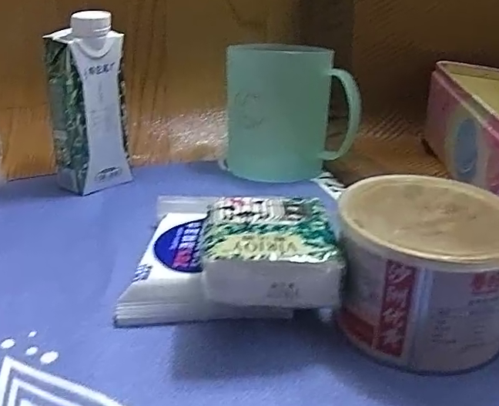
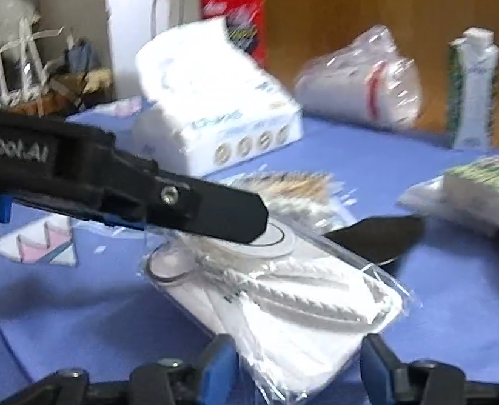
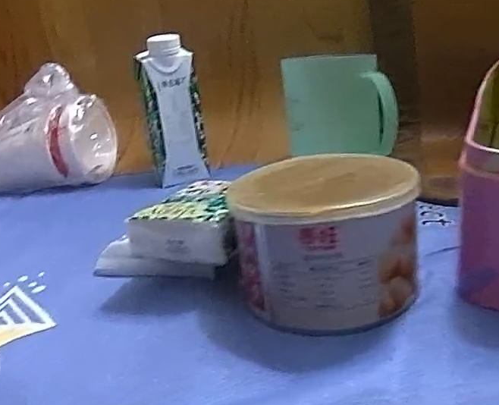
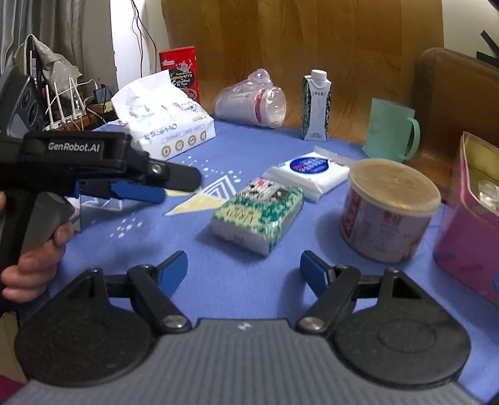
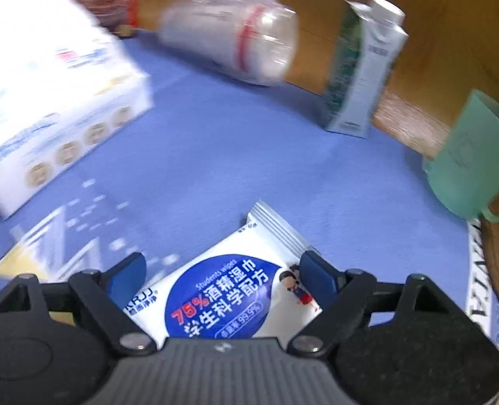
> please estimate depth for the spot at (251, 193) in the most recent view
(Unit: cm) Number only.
19.3
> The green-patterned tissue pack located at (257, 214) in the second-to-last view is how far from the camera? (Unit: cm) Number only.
18.0
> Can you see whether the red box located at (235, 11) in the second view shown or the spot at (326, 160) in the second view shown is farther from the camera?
red box located at (235, 11) in the second view shown
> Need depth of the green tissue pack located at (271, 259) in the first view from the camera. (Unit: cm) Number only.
21.7
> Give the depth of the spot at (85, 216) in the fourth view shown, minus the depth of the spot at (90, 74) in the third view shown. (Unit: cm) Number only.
-36.9
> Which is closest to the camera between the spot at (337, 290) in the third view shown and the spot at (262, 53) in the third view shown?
spot at (337, 290) in the third view shown
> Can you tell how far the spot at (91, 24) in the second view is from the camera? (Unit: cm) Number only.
85.6
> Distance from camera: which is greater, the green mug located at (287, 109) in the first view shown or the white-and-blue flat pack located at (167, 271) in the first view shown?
green mug
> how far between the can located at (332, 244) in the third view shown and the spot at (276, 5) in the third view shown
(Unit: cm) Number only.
37.2
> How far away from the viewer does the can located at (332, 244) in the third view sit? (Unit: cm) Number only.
21.1
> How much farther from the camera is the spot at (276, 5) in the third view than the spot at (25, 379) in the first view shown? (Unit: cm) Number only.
31.2
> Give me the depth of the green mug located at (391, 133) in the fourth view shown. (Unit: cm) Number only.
30.0
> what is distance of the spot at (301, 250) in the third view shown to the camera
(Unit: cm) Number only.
21.5
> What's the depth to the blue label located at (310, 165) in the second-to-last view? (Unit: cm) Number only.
27.2
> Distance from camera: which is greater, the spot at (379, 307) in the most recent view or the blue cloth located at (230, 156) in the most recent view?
blue cloth located at (230, 156) in the most recent view
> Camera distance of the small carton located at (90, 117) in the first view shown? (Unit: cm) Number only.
38.9
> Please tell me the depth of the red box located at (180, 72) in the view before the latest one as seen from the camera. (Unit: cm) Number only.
48.1
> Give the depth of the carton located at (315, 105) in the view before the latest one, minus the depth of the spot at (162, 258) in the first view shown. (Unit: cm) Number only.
9.4
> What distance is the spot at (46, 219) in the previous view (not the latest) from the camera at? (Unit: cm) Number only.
11.2
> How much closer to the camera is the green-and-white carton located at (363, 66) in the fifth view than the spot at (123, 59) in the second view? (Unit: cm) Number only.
64.9
